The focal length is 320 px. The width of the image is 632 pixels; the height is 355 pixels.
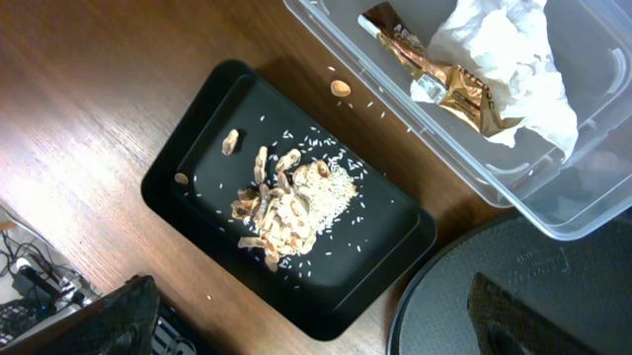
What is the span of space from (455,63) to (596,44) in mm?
135

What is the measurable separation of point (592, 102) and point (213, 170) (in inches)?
15.25

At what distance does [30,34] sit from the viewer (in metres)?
0.369

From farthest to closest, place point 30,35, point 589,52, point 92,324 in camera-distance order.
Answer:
point 30,35 → point 589,52 → point 92,324

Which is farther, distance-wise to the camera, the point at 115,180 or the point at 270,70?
the point at 115,180

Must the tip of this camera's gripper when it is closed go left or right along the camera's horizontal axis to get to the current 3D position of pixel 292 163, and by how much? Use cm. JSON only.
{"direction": "left", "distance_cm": 2.5}

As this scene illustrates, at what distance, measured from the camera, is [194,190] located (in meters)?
0.377

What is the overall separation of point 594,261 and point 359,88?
0.301 meters

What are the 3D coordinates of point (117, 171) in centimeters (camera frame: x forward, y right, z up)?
(38.9, -24.4, 0.9)

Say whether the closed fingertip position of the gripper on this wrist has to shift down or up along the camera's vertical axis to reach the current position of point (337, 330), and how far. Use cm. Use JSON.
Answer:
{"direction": "down", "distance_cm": 13.5}

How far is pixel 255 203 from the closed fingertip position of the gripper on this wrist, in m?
0.259

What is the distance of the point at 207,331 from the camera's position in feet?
1.363

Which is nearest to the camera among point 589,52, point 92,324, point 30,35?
point 92,324

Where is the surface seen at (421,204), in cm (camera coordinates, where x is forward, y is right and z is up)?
(34.3, 11.2, -2.8)

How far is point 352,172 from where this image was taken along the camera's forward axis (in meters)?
0.345

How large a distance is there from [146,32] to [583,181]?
0.474m

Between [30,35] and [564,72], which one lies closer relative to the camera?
[564,72]

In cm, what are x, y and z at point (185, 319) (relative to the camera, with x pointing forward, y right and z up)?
(41.7, -17.2, -18.4)

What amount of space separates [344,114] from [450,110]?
104 millimetres

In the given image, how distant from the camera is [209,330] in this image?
41.5 cm

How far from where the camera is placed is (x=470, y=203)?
0.336m

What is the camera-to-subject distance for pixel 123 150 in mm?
382

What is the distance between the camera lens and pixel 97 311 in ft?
0.232

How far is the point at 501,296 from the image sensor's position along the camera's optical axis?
8.0 centimetres

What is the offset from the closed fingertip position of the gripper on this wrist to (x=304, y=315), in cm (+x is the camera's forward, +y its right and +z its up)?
(27.4, -1.3, -12.4)

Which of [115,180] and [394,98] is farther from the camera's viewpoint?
[115,180]

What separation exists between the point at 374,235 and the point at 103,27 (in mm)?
382
